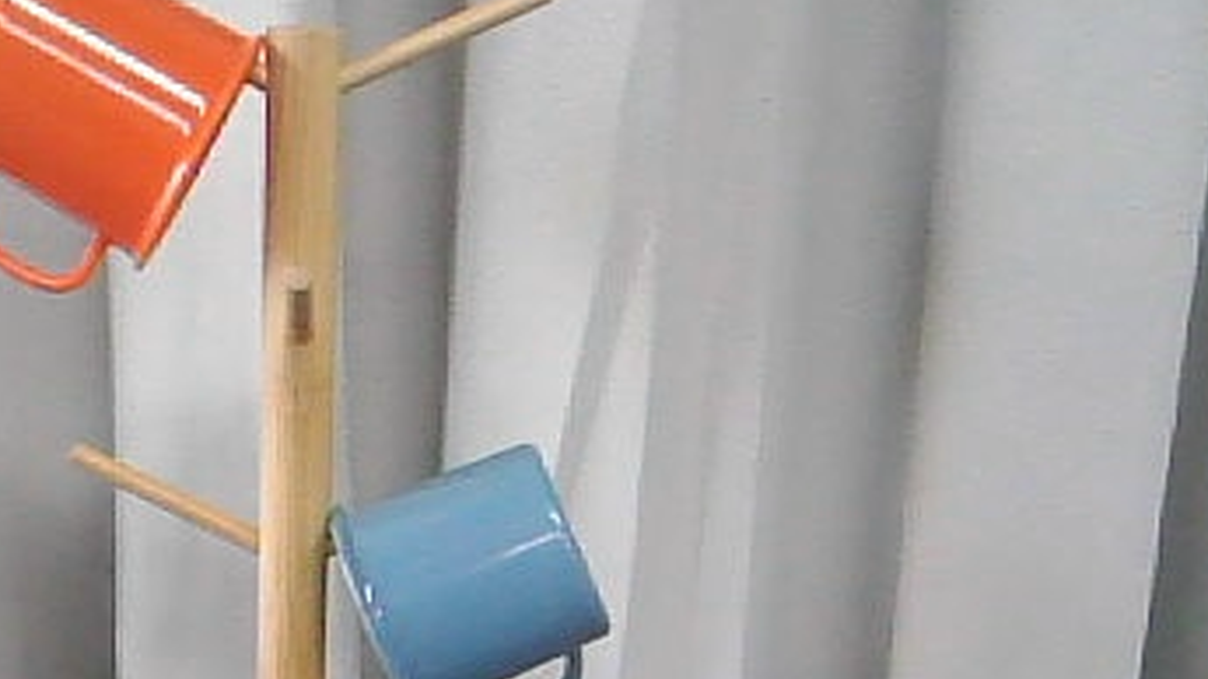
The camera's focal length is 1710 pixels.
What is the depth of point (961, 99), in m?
0.596
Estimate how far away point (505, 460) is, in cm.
51.9
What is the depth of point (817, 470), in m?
0.656
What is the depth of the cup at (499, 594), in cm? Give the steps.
Real size ≈ 6.7 cm
Edges: (371, 646), (583, 561)
Size in pixels = √((583 - 371)² + (646 - 561)²) = 228 px
Distance = focal length × real size / size in pixels = 1710 × 6.7 / 228 = 50.2 cm
